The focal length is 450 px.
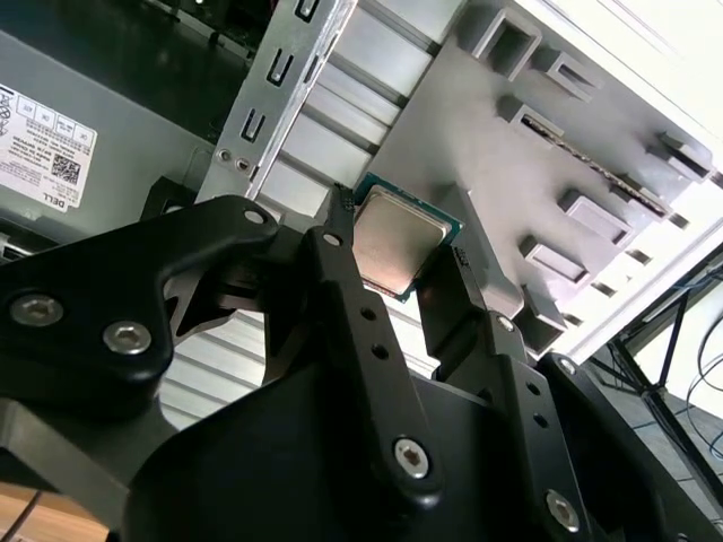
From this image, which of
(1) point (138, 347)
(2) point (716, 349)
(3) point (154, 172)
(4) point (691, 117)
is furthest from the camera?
(2) point (716, 349)

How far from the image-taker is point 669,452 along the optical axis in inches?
74.92

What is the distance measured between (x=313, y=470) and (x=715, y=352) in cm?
172.0

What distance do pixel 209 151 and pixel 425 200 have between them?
0.204 meters

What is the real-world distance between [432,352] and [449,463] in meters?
0.061

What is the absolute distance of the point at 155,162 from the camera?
0.179 meters

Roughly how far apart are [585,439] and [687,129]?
1.045 ft

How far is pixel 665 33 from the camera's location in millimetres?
289

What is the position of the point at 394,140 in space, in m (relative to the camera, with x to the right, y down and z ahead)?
(0.025, -0.093, 0.325)

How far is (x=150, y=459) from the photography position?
58 millimetres

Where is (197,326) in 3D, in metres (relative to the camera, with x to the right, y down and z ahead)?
(-0.037, 0.013, 0.101)

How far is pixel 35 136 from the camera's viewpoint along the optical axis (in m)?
0.174

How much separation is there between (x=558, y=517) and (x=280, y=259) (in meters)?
0.075

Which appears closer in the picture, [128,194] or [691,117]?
[128,194]

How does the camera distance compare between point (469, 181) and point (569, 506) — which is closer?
point (569, 506)

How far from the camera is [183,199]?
17.9 centimetres

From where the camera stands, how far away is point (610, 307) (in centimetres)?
40.7

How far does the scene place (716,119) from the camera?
317mm

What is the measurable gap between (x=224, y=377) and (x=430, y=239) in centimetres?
37.6

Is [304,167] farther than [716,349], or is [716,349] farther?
[716,349]

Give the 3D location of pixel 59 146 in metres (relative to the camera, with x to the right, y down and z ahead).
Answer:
(-0.120, -0.049, 0.176)

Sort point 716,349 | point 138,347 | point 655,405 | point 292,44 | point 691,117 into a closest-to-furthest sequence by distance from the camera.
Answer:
point 138,347
point 292,44
point 691,117
point 655,405
point 716,349

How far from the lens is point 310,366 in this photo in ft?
0.263
